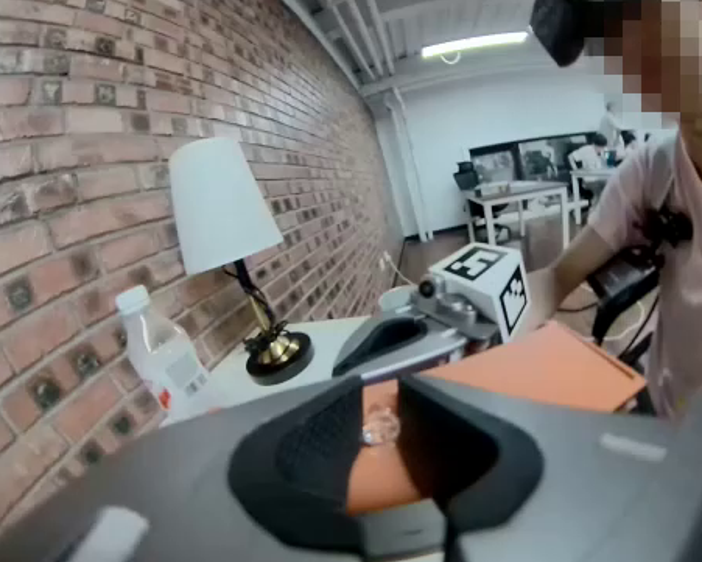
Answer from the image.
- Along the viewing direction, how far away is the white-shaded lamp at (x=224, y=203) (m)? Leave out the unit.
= 0.262
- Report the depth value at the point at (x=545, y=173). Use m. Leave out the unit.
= 2.381
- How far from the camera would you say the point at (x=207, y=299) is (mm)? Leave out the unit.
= 444
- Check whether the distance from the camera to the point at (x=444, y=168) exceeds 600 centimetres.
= No.
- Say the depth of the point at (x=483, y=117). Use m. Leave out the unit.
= 2.325
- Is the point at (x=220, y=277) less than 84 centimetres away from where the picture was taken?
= Yes.
